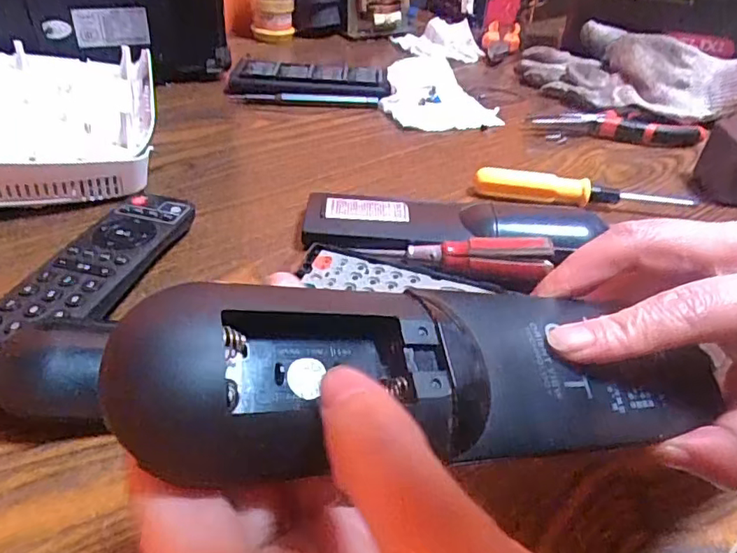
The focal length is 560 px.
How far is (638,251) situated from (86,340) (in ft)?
0.74

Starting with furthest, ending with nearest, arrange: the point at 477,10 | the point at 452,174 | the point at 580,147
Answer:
1. the point at 477,10
2. the point at 580,147
3. the point at 452,174

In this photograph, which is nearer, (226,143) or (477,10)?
(226,143)

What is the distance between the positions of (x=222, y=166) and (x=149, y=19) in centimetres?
18.1

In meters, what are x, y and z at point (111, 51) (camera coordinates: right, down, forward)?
(-0.226, -0.198, 0.493)

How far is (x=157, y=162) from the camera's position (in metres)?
0.42

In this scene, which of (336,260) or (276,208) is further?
(276,208)

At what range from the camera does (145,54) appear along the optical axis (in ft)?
1.49

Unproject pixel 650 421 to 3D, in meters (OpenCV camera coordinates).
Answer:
(0.089, 0.046, 0.176)

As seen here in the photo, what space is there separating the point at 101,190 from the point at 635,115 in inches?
18.47

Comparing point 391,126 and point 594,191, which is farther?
point 391,126

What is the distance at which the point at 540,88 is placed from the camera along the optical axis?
1.948ft

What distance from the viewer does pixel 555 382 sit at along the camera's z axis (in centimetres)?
16.4

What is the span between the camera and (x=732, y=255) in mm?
181

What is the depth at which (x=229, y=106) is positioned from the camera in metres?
0.52

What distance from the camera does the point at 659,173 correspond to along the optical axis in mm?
473

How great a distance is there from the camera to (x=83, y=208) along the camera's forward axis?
0.37 meters

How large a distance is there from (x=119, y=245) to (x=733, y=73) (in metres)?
0.56

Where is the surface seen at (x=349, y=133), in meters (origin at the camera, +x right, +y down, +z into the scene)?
(-0.017, -0.125, 0.490)

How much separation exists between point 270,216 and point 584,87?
379 mm

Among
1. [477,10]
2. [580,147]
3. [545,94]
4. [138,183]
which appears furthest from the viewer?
[477,10]

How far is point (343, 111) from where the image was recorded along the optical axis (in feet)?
1.71

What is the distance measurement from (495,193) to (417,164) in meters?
0.07
